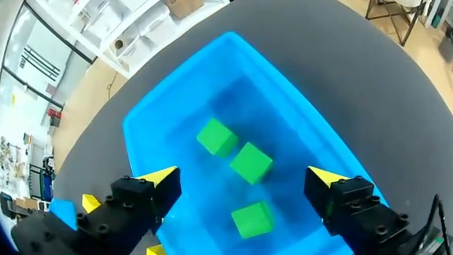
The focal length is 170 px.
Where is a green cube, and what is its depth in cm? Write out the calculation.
Position in the image: (251, 163)
Edge pixels: (238, 153), (264, 174)
Size in pixels = sqrt((264 - 238)^2 + (174 - 153)^2) = 33 px
Actual size ≈ 3.0 cm
Depth = focal length * actual size / size in pixels = 170 * 3.0 / 33 = 15.5 cm
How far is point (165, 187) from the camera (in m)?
0.08
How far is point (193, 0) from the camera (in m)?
1.23
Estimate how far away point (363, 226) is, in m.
0.04
